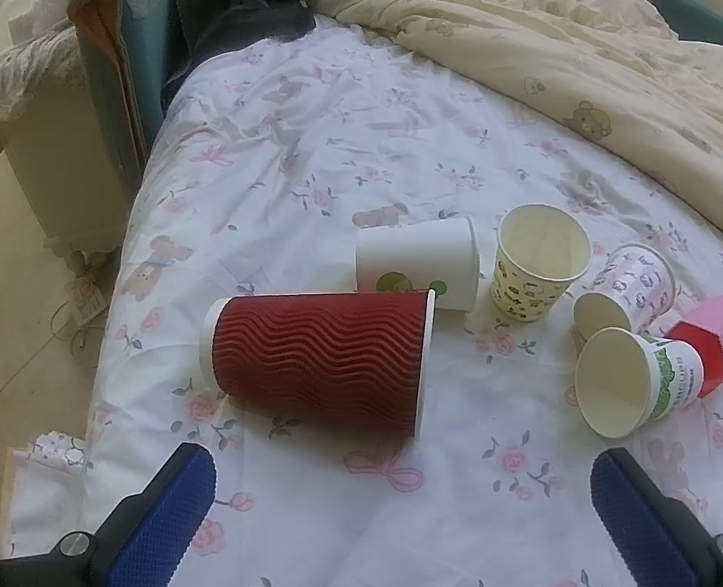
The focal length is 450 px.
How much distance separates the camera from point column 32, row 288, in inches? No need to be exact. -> approximately 36 in
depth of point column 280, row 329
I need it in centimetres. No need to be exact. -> approximately 23 cm
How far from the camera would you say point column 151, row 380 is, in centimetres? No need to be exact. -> approximately 25 cm
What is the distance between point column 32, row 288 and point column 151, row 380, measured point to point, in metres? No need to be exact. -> approximately 0.98 m
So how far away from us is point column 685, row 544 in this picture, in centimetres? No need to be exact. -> approximately 6 cm
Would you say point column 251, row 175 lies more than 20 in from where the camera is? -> no
